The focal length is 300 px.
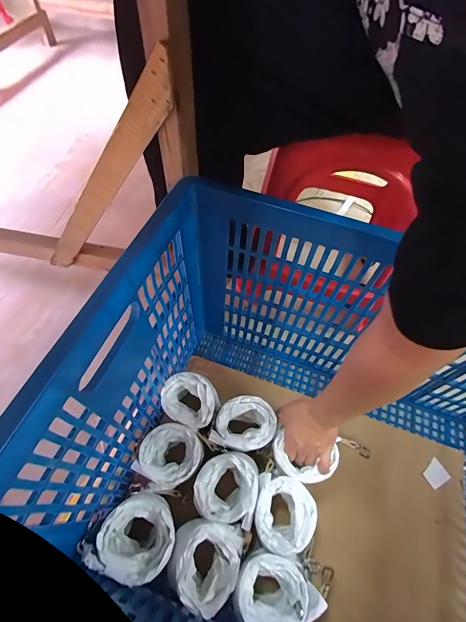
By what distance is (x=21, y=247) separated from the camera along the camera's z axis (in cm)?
62.5

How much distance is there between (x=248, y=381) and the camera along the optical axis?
0.665m

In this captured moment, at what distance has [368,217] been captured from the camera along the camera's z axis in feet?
3.236

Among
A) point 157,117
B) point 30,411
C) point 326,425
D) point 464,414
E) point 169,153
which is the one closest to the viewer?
point 30,411

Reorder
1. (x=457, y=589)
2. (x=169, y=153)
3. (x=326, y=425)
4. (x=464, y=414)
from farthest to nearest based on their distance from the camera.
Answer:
(x=464, y=414) > (x=457, y=589) > (x=326, y=425) > (x=169, y=153)

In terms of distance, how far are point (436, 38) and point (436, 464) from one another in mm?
695

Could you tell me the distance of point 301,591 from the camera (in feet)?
1.337

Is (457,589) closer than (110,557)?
No

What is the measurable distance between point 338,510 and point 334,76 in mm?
673

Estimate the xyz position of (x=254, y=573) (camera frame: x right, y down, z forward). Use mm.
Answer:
(30, 356, 413)

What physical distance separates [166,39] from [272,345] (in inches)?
20.76

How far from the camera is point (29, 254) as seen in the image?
0.643 m

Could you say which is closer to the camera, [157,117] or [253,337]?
[157,117]

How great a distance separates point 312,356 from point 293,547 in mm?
334

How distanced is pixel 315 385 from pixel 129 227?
520mm

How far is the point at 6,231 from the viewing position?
0.611m

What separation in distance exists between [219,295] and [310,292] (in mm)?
177

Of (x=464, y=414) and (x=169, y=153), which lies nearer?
(x=169, y=153)

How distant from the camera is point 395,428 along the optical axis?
631 mm

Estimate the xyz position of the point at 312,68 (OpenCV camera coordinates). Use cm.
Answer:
(8.2, -25.0, 31.4)

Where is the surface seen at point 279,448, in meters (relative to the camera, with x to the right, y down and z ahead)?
(0.077, 0.225, 0.500)

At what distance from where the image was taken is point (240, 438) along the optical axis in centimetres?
50.8

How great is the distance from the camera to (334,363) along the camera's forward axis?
636 millimetres
